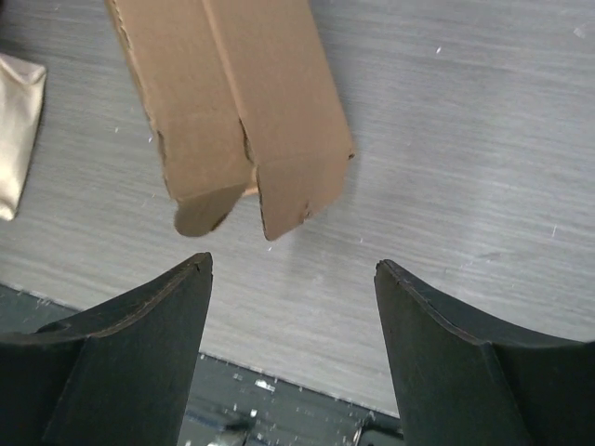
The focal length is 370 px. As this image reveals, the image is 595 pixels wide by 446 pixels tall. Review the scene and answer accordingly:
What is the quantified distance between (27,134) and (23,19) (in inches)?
4.31

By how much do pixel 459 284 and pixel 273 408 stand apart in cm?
18.8

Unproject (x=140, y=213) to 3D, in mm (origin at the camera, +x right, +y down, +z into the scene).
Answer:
(-142, -8, 327)

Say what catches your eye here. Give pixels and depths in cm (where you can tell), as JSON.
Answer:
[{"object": "paper box", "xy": [251, 84]}, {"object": "tote bag", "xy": [19, 130], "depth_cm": 32.0}]

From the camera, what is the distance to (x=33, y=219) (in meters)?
0.348

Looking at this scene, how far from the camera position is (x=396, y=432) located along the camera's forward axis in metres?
0.295

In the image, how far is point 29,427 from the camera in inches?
2.16

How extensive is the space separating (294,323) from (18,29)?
37.3 centimetres

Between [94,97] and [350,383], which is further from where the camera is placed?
[94,97]

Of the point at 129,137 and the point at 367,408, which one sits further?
the point at 129,137

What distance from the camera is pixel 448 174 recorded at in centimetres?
27.8

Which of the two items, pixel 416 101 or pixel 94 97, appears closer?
pixel 416 101

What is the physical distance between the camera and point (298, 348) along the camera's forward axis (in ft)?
1.011

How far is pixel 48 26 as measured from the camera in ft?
1.090

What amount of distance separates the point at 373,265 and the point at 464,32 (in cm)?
18.9

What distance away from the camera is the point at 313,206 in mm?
244

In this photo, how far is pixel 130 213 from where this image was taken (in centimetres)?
32.8

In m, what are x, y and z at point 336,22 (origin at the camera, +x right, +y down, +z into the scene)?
(0.029, -0.158, 0.286)
